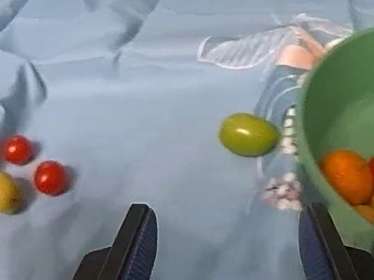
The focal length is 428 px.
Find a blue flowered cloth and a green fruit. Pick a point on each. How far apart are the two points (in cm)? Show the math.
Blue flowered cloth: at (163, 59), depth ≈ 41.1 cm
Green fruit: at (248, 134), depth ≈ 32.3 cm
Gap in the image plane ≈ 10.3 cm
Depth gap = 41.1 - 32.3 = 8.8 cm
Distance = √(gap in the image plane² + depth gap²) = √(10.3² + 8.8²) = 13.5 cm
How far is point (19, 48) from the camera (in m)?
0.495
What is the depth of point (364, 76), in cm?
32.1
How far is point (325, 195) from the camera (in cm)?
21.6
